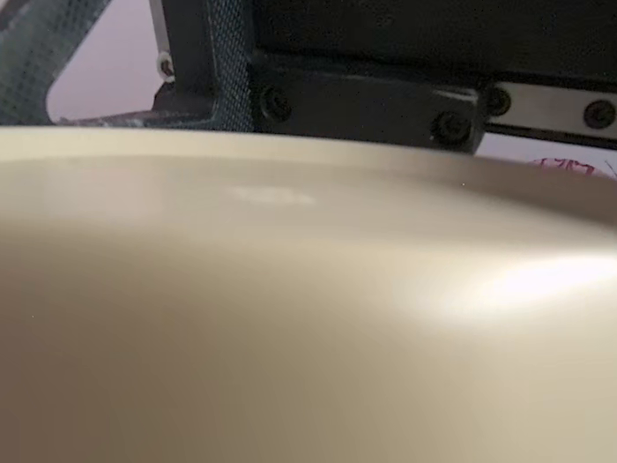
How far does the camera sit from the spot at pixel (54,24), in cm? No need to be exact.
8 centimetres from the camera.
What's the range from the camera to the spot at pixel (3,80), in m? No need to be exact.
About 0.08 metres.
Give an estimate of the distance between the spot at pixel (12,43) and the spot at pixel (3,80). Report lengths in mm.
Somewhere around 5 millimetres.
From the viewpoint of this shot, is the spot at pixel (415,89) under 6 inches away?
Yes.
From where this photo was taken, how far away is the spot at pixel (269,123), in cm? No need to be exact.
It's 14 centimetres away.
